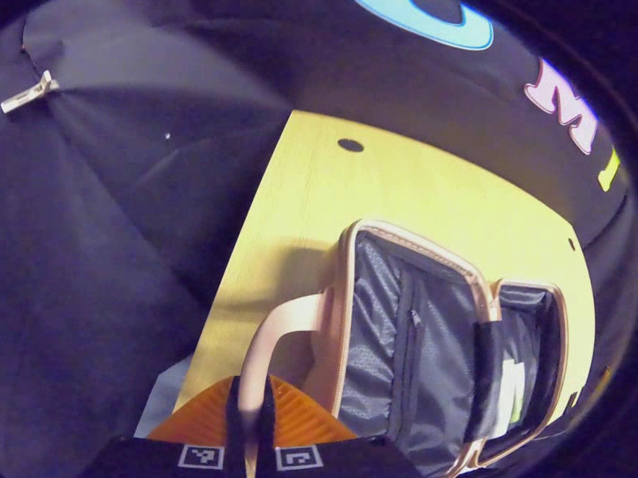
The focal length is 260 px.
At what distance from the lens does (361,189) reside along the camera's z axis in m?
0.437

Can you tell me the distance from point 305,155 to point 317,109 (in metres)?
0.188

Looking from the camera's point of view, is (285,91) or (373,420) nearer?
(373,420)

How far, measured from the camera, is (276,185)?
1.320 feet

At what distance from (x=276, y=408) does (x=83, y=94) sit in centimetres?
47.4

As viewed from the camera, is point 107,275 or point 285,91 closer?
point 107,275

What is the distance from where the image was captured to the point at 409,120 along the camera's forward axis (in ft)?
1.695

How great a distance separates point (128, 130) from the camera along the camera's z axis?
1.043ft

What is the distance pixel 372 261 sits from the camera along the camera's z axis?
0.856ft

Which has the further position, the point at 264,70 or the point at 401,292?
the point at 264,70

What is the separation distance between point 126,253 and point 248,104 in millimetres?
437

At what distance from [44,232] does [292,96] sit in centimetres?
56.3

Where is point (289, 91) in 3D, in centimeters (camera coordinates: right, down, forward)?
(-3.8, -37.2, 48.7)

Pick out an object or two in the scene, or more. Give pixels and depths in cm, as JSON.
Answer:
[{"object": "table", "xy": [383, 186], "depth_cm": 45.6}, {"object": "suitcase", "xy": [410, 344], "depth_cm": 24.3}]

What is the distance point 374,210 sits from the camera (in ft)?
1.359

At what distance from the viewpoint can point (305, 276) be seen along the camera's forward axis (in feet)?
1.026

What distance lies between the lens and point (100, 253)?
32.1cm

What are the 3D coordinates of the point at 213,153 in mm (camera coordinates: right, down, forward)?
(-220, -222, 513)
